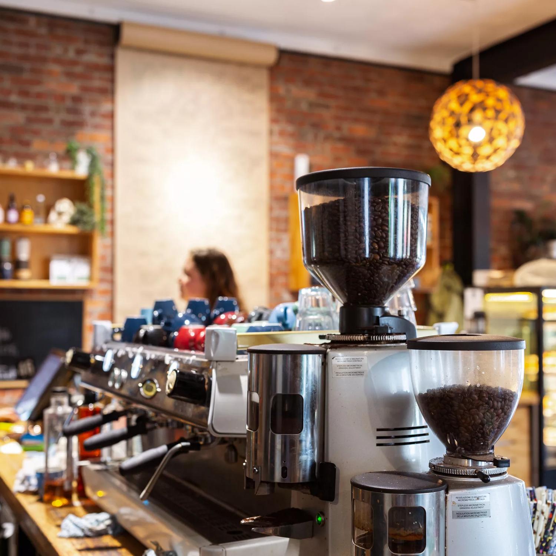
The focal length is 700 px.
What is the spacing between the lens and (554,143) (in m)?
6.38

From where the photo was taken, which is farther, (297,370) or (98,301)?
(98,301)

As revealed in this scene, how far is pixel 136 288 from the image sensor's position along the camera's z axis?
4863 mm

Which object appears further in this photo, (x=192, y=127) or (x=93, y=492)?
(x=192, y=127)

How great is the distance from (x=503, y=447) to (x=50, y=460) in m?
3.42

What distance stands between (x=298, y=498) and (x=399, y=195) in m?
0.55

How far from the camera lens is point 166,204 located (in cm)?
495

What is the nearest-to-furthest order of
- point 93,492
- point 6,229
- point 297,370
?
point 297,370, point 93,492, point 6,229

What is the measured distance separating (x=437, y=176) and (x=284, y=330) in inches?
166

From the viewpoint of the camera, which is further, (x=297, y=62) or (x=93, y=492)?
(x=297, y=62)

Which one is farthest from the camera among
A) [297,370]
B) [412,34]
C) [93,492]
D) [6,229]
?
[412,34]

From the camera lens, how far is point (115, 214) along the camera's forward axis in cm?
480

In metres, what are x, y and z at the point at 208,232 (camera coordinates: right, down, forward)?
(-0.51, -0.33, 5.08)

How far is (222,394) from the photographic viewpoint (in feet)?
4.11

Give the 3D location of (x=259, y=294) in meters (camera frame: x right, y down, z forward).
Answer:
(-0.14, 0.12, 5.21)

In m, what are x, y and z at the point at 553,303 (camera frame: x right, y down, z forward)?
(1.85, 0.17, 4.70)

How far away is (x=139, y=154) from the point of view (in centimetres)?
488

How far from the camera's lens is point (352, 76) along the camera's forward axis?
562cm

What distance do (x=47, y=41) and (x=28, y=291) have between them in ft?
5.48

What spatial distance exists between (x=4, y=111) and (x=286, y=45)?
212 cm

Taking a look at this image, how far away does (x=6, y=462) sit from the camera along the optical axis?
2.40 m

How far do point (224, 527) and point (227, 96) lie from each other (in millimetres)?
4220

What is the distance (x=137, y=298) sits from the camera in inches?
192
